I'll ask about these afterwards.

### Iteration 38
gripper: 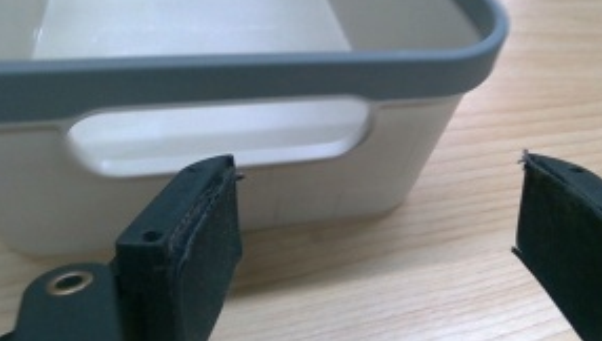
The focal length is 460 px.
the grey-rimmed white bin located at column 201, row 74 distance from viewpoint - 113 millimetres
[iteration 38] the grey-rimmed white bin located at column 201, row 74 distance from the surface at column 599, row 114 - 262 millimetres
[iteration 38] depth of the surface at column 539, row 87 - 283 millimetres

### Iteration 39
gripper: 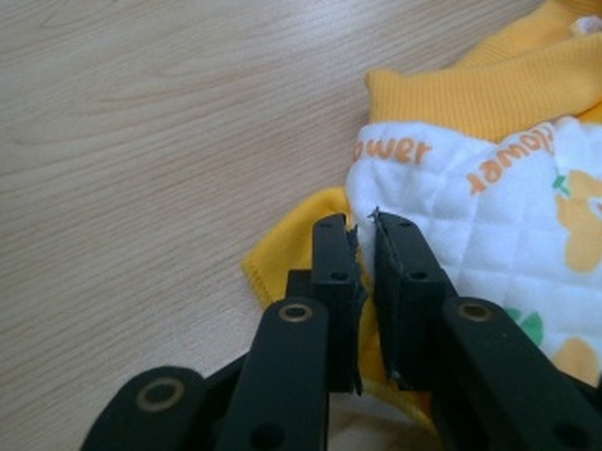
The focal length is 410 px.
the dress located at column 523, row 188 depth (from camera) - 98 millimetres
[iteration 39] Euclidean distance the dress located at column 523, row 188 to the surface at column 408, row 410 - 59 millimetres
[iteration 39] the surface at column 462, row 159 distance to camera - 104 millimetres
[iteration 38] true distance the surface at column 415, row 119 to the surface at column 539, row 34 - 246 millimetres
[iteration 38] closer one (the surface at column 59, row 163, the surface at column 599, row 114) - The surface at column 59, row 163
